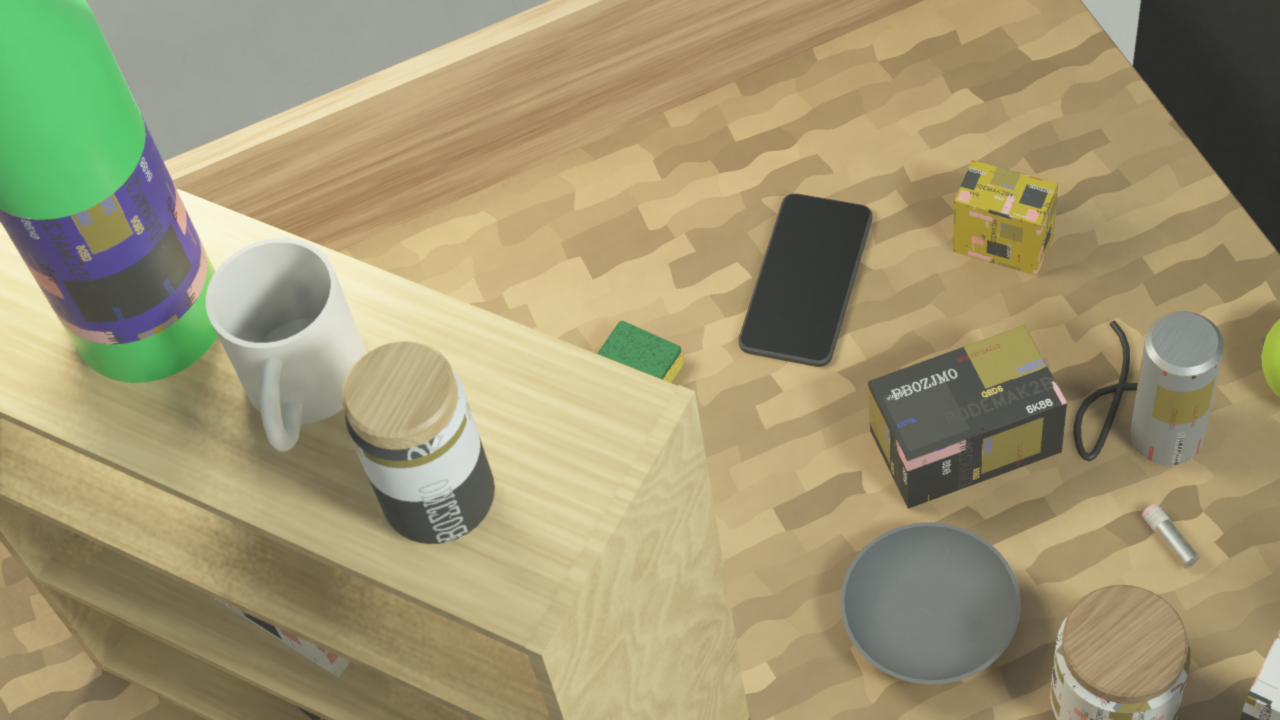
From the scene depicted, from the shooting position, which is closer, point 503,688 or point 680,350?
point 503,688

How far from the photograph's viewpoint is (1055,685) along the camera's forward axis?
1.49 metres

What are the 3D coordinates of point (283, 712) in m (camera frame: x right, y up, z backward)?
(-0.255, -0.252, -1.579)

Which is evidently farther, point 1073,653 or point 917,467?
point 917,467

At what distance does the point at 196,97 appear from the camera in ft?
9.70

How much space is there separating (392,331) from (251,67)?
183.4 cm

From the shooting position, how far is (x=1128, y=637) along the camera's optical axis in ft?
4.73

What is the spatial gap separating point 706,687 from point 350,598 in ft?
0.83

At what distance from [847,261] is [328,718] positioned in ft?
1.88

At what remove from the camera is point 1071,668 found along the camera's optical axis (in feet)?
4.73

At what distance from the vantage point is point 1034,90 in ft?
5.96

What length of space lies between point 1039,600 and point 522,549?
559 mm

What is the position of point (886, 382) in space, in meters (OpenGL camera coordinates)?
(0.178, -0.016, -1.597)

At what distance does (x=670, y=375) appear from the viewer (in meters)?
1.69

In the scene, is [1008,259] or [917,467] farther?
[1008,259]

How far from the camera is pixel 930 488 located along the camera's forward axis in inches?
63.31

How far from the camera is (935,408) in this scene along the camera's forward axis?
1582 mm
